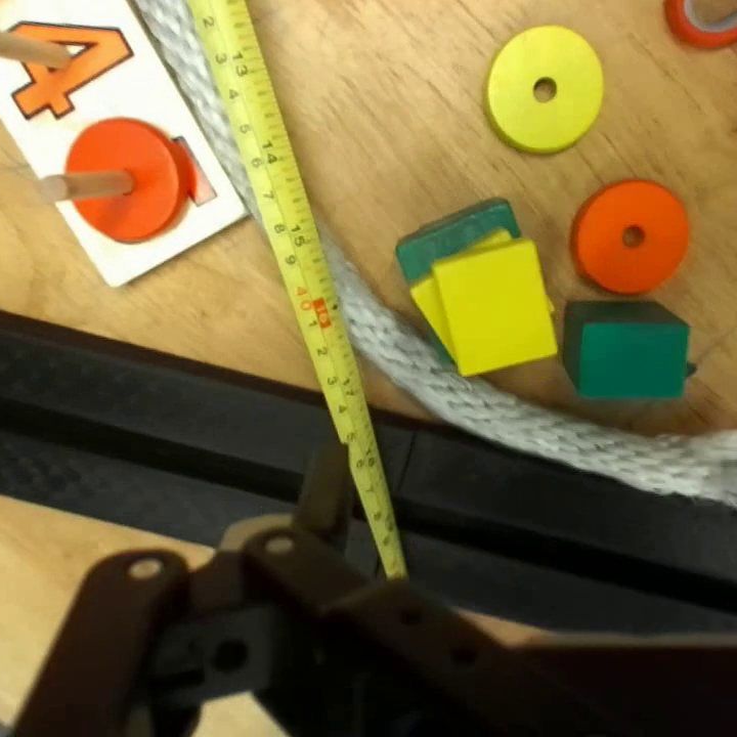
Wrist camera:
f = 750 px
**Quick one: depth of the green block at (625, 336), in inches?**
Its depth is about 8.9in.

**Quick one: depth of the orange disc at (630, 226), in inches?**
Its depth is about 9.7in.

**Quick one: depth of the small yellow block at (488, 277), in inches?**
Its depth is about 8.3in.

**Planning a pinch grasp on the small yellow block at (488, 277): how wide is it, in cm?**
Best guess: 2.9cm.

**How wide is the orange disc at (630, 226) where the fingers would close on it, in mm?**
It measures about 37mm.

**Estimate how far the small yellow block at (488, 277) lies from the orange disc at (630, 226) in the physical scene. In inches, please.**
My estimate is 2.5in.

